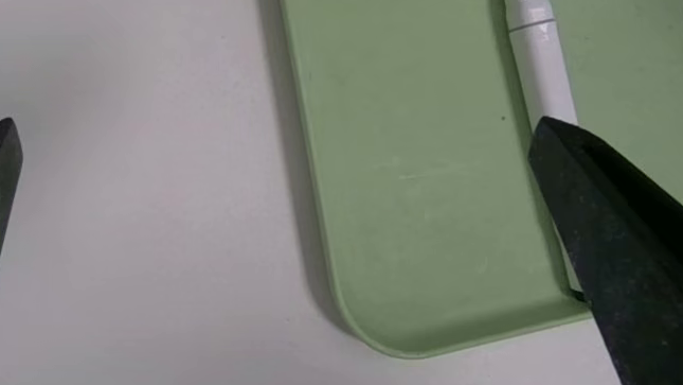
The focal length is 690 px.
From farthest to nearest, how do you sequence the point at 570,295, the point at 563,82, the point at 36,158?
the point at 570,295 → the point at 563,82 → the point at 36,158

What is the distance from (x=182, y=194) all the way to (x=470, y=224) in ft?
0.40

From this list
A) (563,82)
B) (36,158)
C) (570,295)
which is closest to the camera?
(36,158)

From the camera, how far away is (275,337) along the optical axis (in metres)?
0.28

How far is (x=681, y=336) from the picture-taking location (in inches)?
3.57

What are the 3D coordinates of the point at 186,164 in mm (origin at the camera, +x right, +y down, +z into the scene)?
(-61, -11, 264)

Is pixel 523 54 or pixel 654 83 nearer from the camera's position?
pixel 523 54

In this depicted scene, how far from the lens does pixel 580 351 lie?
1.056ft

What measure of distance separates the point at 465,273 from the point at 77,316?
0.16 m

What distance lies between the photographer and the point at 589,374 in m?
0.32

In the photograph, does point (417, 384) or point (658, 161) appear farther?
point (658, 161)

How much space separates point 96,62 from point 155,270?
0.09 meters

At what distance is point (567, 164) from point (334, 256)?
0.17 meters

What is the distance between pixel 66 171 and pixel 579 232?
19.6 centimetres

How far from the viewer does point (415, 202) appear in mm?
293

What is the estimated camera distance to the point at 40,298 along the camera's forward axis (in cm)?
24.9

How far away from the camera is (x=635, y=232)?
0.328ft

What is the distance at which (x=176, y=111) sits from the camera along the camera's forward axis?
0.26m

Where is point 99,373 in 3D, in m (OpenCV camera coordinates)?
(-0.094, 0.071, 0.258)

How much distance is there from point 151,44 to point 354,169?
0.314 ft

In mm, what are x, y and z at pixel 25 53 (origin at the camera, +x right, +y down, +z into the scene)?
(-120, -53, 243)

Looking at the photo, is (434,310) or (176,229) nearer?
(176,229)

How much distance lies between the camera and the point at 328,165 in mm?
281
